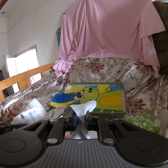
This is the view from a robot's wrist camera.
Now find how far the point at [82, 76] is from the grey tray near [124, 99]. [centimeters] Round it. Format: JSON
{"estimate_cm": 34}
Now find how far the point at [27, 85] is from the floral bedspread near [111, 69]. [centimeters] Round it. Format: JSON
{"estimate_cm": 64}
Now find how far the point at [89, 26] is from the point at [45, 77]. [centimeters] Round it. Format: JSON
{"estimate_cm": 76}
